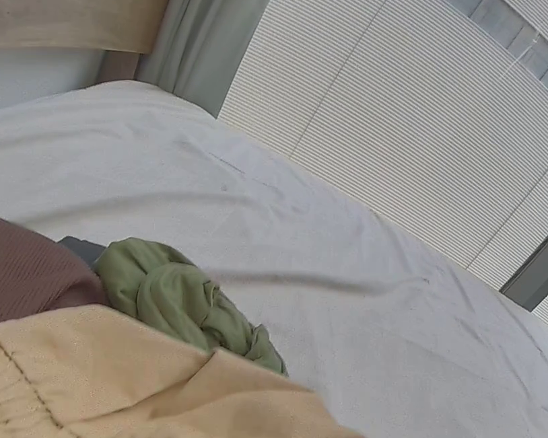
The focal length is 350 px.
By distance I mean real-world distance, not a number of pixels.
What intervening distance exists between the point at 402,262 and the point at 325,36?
0.770 m

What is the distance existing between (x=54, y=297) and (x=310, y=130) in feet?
3.576

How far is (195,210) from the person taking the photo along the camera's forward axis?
51.5 cm

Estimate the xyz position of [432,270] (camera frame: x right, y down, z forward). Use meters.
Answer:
(0.412, 0.120, 0.851)

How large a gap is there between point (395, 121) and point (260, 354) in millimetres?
1095

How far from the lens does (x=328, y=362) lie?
0.353 meters

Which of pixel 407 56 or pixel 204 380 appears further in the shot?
pixel 407 56

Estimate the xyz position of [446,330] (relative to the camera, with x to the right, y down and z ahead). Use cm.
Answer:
(31.6, 19.4, 56.8)

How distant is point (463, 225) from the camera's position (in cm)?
123.8

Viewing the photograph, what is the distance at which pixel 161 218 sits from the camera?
459 mm

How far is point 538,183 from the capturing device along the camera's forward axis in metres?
1.142

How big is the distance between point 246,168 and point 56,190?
1.479ft

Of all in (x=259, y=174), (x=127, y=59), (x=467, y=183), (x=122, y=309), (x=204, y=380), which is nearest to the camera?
(x=204, y=380)

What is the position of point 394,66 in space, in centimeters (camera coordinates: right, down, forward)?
(36.4, -51.3, 110.3)

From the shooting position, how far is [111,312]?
180mm

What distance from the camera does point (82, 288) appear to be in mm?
221

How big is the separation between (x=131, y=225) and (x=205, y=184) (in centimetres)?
21.5

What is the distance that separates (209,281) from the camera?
270 mm

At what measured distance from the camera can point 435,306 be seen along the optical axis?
2.103 feet

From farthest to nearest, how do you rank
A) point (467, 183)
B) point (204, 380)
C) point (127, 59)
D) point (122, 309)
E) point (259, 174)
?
point (467, 183), point (127, 59), point (259, 174), point (122, 309), point (204, 380)

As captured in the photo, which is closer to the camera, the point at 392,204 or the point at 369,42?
the point at 369,42

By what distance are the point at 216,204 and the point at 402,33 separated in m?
0.908

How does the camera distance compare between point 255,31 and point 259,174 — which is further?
point 255,31
